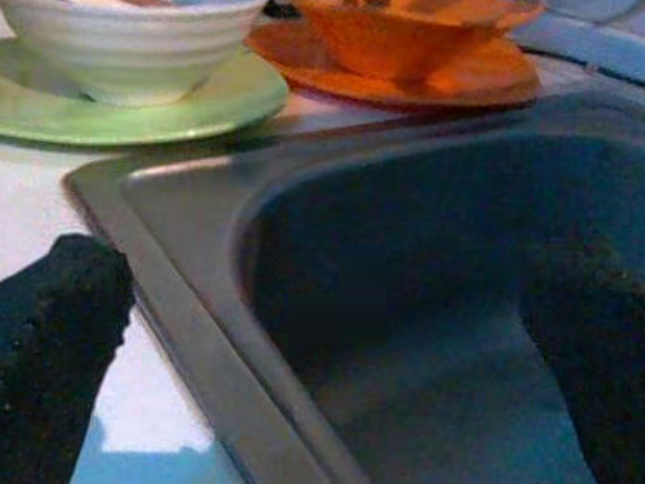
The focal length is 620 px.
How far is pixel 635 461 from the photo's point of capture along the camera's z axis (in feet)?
0.263

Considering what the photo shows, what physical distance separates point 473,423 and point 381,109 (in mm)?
218

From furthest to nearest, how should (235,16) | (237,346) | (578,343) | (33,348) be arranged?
(235,16)
(237,346)
(578,343)
(33,348)

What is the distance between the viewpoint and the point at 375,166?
360 millimetres

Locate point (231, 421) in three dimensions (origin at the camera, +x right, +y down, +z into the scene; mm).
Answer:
(-26, 51, 176)

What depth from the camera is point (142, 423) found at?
174mm

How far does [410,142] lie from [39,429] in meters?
0.333

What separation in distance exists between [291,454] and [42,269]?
107 millimetres

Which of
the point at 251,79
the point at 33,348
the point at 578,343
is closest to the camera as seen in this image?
the point at 33,348

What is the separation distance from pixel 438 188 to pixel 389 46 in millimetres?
112

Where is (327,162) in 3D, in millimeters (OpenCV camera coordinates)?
(2, -45, 344)

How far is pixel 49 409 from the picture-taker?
73 millimetres

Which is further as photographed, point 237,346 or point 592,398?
point 237,346

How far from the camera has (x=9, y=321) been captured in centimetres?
6.9

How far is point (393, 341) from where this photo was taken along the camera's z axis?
426mm

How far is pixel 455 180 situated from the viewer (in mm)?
401

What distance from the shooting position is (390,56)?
1.438 ft

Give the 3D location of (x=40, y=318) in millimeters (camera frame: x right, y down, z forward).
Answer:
(-33, 9, 71)

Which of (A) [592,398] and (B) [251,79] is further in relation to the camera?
(B) [251,79]

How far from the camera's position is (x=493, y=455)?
401 mm

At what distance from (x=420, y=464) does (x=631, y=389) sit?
329 mm

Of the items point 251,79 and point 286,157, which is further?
point 251,79

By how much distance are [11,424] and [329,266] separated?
30.0 cm
